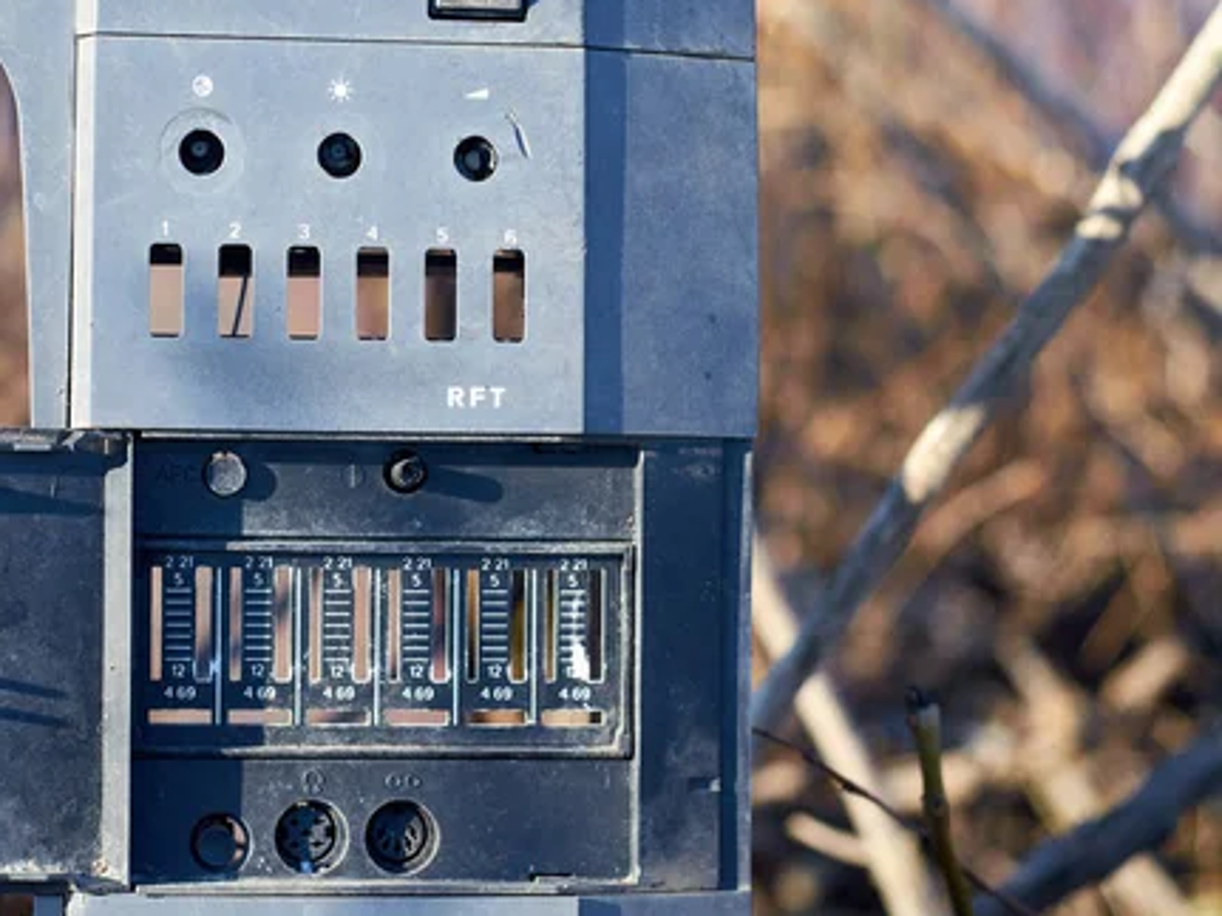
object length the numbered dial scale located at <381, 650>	9.9 centimetres.
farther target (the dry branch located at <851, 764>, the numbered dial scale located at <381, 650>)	The dry branch.
